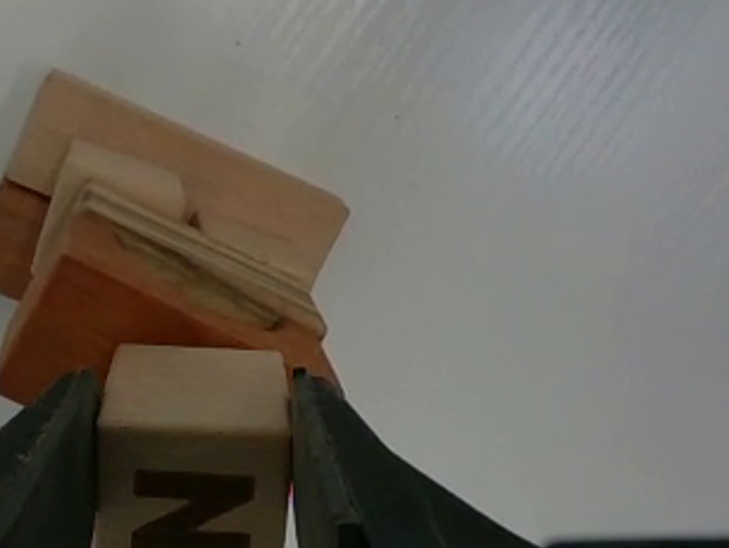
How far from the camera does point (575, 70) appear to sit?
27.8 centimetres

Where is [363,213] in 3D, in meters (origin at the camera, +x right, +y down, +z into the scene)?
(-0.001, -0.018, 0.276)

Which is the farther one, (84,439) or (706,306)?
(706,306)

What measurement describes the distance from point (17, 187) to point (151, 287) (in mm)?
92

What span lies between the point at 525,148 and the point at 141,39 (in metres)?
0.115

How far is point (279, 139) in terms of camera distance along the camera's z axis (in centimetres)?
26.3

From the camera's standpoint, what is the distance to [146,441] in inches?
5.29

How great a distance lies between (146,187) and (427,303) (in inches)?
4.17

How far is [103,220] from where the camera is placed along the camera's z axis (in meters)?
0.183

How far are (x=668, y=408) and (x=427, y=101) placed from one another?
0.449 ft

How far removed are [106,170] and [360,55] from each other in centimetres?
8.3

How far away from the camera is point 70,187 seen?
0.210m

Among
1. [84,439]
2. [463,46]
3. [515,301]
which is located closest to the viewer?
[84,439]

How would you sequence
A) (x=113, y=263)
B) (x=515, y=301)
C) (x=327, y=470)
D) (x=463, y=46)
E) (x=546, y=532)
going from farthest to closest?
(x=546, y=532)
(x=515, y=301)
(x=463, y=46)
(x=113, y=263)
(x=327, y=470)

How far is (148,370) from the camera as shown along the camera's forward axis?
0.492 feet

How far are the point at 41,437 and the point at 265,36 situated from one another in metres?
0.169

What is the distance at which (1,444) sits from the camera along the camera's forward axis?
0.104 meters

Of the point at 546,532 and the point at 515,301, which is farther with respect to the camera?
the point at 546,532

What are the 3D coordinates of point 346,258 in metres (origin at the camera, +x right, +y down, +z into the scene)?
(-0.006, -0.005, 0.279)

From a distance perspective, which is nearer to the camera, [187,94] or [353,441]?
[353,441]

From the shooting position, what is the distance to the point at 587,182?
29.0 centimetres

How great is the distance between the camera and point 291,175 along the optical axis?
0.265m

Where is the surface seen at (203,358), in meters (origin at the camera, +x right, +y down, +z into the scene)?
(-0.027, 0.014, 0.157)
